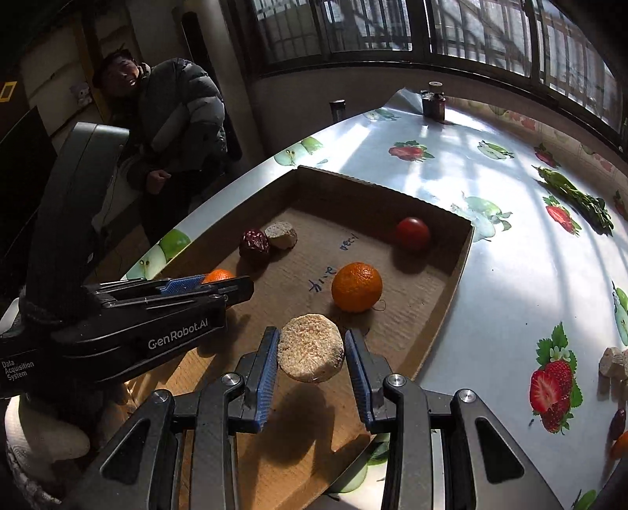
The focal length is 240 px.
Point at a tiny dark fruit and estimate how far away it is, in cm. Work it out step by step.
Pixel: (254, 243)
Edge pixels: (254, 229), (254, 266)
Span in the image = 266 − 229 = 37 px
Physical span ≈ 3.4 cm
Distance = focal length × physical span / span in the image = 240 × 3.4 / 37 = 22.1 cm
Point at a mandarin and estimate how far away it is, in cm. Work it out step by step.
Pixel: (356, 285)
Edge pixels: (331, 287), (382, 287)
Span in the image = 382 − 331 = 51 px
Physical span ≈ 3.4 cm
Distance = focal length × physical span / span in the image = 240 × 3.4 / 51 = 16.0 cm
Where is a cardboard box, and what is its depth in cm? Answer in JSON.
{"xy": [343, 218], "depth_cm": 23.9}
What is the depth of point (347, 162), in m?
0.324
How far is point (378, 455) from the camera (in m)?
0.109
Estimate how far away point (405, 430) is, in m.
0.052
